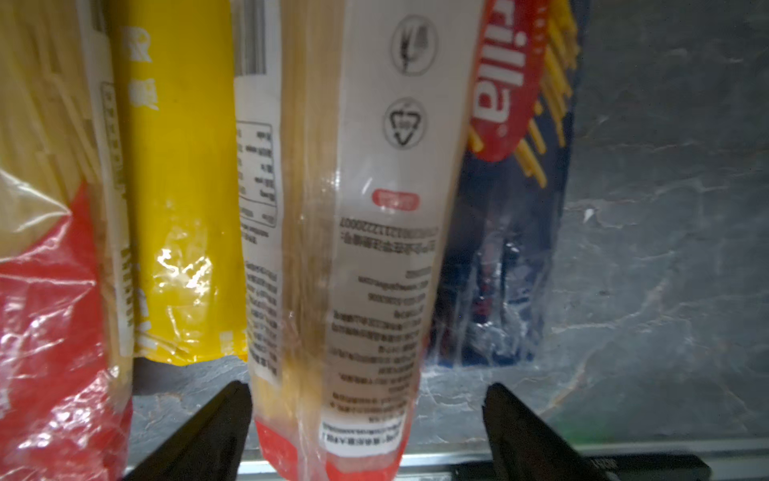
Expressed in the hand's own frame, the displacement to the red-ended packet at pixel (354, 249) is zero centimetres to the left, five centimetres up and one centimetre forward.
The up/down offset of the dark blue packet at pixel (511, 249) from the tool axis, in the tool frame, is four centimetres up.
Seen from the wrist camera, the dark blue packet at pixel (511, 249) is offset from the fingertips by six centimetres to the right.
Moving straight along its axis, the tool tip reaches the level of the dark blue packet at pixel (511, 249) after three centimetres.
